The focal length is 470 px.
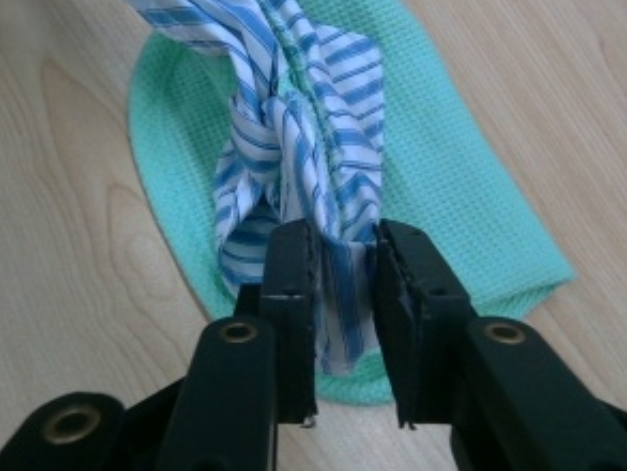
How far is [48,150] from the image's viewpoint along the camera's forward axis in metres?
0.16

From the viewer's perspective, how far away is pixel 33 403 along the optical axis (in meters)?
0.14

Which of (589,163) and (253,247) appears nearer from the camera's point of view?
(253,247)

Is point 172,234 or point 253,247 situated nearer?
point 253,247

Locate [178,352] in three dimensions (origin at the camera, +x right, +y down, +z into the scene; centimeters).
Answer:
(-4.3, 3.7, 14.8)

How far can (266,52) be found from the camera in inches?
4.12

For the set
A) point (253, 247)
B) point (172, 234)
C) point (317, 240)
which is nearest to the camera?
point (317, 240)

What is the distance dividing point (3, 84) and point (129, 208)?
0.219 ft

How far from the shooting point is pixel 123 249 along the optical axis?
0.508ft

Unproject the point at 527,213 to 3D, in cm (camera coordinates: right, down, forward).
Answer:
(7.7, -0.8, 16.8)

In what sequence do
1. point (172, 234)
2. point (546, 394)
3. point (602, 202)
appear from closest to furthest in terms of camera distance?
point (546, 394) < point (172, 234) < point (602, 202)

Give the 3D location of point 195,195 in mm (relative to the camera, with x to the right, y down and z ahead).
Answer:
(-41, -14, 163)

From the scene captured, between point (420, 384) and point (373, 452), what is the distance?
0.09 meters

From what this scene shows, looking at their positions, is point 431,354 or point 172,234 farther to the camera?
point 172,234

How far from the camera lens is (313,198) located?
92 mm

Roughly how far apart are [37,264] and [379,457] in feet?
0.42

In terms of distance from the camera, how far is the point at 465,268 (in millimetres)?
162

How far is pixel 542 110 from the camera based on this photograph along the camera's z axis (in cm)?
20.3

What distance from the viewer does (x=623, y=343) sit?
17.7cm

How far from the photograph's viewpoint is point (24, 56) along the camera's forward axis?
0.17 meters

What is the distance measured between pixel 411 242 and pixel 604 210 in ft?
0.48

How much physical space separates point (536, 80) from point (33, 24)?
210mm

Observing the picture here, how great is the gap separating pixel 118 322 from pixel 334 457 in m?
0.08
